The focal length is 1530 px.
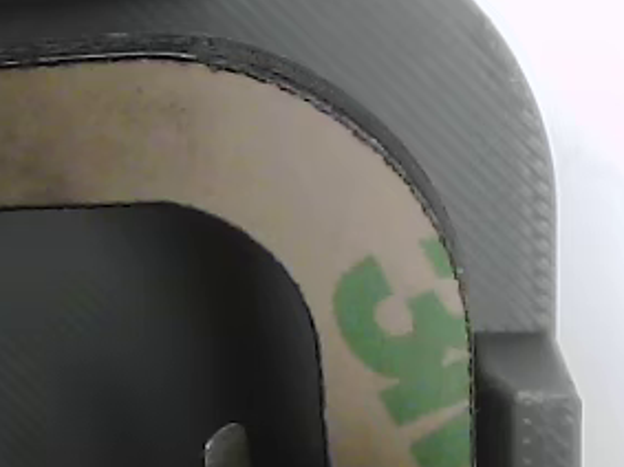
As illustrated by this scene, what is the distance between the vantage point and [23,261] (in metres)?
0.16

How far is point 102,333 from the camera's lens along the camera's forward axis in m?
0.16

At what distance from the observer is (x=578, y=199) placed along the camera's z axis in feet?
0.68

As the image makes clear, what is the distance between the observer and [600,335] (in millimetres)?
209

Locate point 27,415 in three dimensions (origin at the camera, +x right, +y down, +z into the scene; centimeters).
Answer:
(-3.1, 1.9, 15.9)

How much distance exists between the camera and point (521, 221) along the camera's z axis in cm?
15.2

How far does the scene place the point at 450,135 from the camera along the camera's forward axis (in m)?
0.15

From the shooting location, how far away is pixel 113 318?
156 millimetres

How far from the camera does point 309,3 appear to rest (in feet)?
0.49

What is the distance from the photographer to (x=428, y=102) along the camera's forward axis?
0.15 meters

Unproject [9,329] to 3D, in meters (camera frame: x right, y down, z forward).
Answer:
(-0.032, 0.010, 0.157)

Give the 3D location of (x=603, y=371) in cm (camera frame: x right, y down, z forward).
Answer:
(4.1, 1.9, 21.0)

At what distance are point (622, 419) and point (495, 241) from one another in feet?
0.23

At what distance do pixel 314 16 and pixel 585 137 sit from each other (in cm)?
6.7
